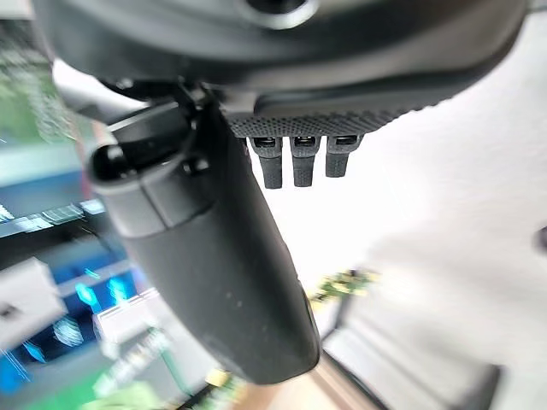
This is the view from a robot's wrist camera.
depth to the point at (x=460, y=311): 26 in
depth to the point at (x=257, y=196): 3 in
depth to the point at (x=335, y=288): 32 in
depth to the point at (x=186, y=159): 2 in
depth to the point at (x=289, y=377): 4 in
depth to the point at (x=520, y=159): 19 in
